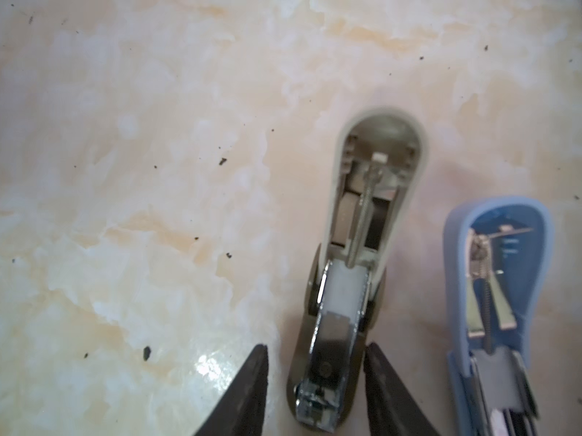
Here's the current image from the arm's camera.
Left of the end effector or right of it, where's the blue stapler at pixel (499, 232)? Pretty sure it's right.
